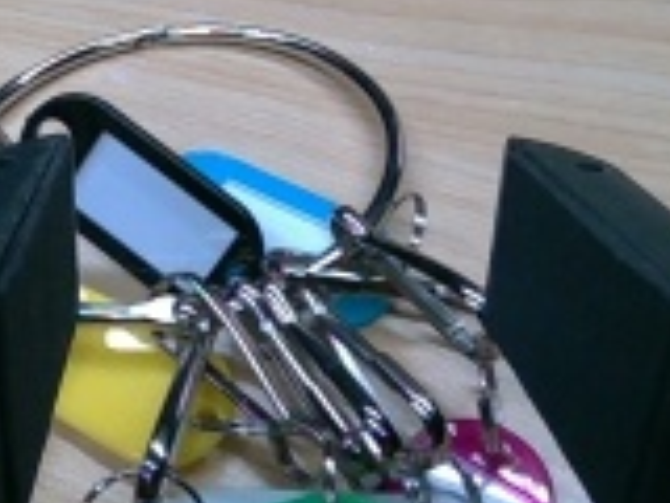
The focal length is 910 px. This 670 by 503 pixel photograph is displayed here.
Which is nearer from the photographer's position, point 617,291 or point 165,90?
point 617,291

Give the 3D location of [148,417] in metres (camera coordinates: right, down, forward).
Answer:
(-0.028, 0.025, 0.136)

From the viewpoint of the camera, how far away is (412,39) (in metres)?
0.20

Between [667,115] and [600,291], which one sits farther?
[667,115]

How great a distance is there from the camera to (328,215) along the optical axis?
15.5 centimetres

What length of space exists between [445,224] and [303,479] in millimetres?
58

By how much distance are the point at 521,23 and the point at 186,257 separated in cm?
9.9

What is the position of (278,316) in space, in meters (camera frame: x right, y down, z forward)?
(-0.009, 0.010, 0.138)

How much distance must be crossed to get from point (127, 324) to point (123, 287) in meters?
0.02

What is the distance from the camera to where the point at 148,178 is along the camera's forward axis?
14.6cm

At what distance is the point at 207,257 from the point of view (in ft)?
0.48

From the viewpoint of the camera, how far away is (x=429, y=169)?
0.17 metres

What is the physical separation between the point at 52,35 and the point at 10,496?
14.6cm

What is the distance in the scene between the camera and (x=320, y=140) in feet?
0.59

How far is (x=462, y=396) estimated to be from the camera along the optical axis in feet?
0.48

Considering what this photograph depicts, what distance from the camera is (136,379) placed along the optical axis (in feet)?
0.46

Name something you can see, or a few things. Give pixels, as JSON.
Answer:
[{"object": "key ring", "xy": [207, 119]}]
